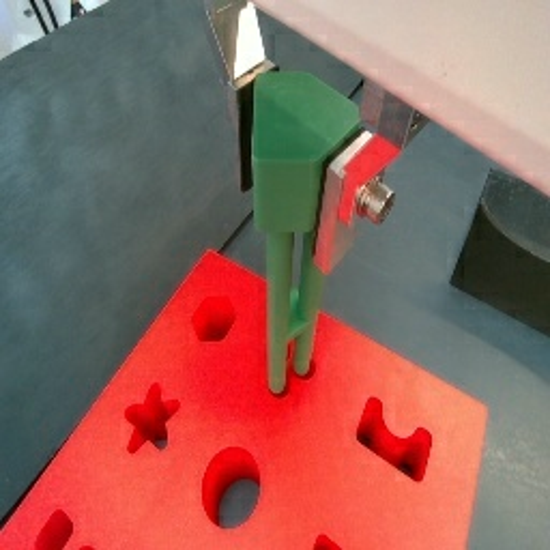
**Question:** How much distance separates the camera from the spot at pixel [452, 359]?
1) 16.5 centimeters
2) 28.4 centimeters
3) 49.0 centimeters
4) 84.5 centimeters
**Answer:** 2)

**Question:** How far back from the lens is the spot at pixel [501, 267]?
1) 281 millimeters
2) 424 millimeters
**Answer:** 1)

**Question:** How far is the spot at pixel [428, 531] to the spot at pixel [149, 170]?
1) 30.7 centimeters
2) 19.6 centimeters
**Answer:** 1)

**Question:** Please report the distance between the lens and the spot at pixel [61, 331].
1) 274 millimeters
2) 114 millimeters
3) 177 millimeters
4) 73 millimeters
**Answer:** 1)

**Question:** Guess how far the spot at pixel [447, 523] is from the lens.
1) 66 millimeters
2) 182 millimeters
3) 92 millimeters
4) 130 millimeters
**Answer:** 2)

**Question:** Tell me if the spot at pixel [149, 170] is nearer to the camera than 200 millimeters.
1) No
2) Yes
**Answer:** 1)

